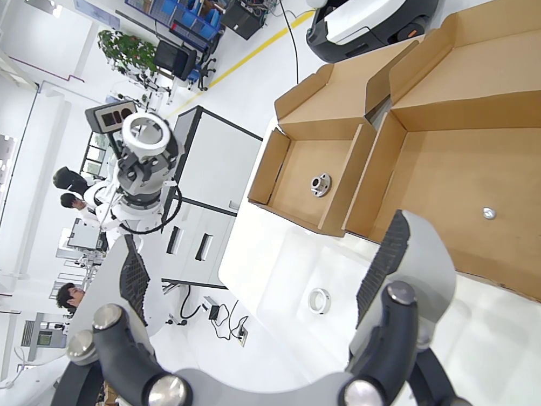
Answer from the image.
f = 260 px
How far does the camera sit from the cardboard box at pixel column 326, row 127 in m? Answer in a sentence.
The camera is 0.571m from the cardboard box at pixel column 326, row 127.
